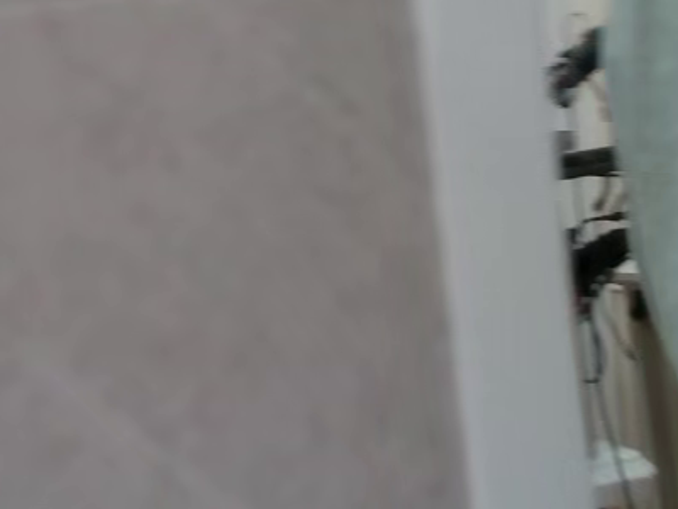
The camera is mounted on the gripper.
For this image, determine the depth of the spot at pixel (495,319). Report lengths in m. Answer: roughly 0.487m
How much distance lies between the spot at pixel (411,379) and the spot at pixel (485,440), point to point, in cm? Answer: roughly 4.9cm
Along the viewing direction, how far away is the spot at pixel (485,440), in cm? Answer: roughly 48.9cm
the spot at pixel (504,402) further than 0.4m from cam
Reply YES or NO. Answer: YES
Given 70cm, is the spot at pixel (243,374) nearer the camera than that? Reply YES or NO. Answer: YES
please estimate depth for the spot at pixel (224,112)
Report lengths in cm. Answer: roughly 45.1cm
